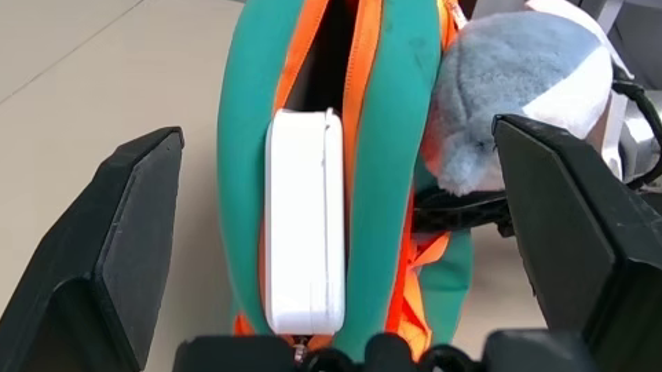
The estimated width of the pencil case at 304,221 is 3.0cm.
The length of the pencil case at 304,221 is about 8.4cm.
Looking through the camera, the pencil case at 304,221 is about 20.3cm away.
